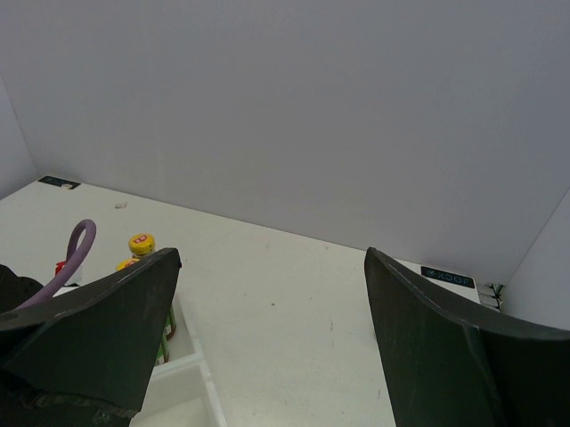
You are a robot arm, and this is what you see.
**the depth at the back wall at pixel (312, 116)?
A. 94.7 cm
B. 135.7 cm
C. 194.5 cm
D. 66.1 cm**
D

**Please tell me the depth of the spot at (252, 286) as seen from the camera.
A. 130.4 cm
B. 34.8 cm
C. 67.3 cm**
C

**Compared with the spot at (28, 331), is the spot at (261, 299) farther from the camera?
A. No
B. Yes**
B

**The spot at (151, 54) vs the spot at (92, 368): how much deeper into the scene is the first?
A. 35.1 cm
B. 59.2 cm**
B

**Depth reading at the spot at (258, 277)?
A. 28.1 cm
B. 69.2 cm
C. 44.1 cm
D. 108.6 cm**
B

**How far into the scene is the spot at (177, 369), counting from the camera?
A. 13.1 cm
B. 24.1 cm
C. 81.1 cm
D. 44.2 cm**
D

